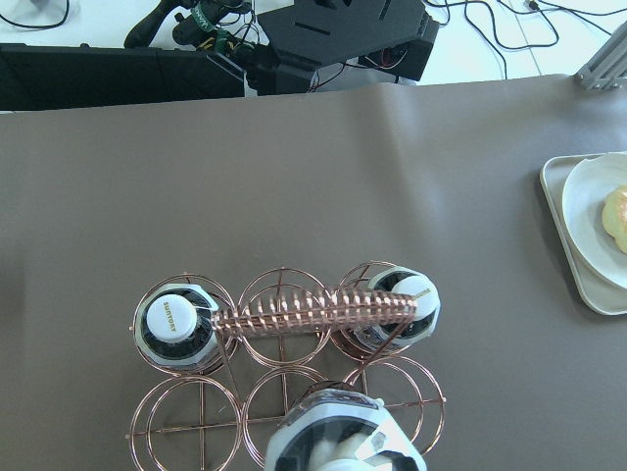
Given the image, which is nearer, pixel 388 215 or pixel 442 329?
pixel 442 329

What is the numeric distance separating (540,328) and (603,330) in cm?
8.3

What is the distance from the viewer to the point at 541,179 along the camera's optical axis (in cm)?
61.2

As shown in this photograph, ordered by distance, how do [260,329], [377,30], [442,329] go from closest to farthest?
[260,329]
[442,329]
[377,30]

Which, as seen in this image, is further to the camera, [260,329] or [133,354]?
[133,354]

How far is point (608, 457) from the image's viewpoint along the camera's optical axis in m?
0.502

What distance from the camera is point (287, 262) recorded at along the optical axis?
0.540 meters

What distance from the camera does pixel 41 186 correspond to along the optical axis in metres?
0.538

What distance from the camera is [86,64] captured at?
1.860 feet

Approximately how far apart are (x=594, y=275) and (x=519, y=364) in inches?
6.23

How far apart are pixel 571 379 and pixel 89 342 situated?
21.35 inches

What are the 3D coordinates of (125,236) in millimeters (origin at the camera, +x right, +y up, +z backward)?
(-218, 1, -528)

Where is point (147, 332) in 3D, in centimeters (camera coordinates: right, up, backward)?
(-11.6, -6.5, -31.7)

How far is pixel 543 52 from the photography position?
847 millimetres

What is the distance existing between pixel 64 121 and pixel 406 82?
53.3cm

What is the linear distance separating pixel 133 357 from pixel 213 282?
0.114 meters

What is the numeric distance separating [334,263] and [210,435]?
23.0 centimetres

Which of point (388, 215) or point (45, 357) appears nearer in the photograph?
point (45, 357)

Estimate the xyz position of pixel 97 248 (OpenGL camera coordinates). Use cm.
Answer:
(-24.7, -1.2, -52.0)

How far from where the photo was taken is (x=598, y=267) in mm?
554

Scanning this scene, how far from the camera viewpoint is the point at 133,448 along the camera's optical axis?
0.451 meters

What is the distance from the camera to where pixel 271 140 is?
596mm

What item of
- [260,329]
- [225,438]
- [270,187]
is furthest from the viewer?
[270,187]
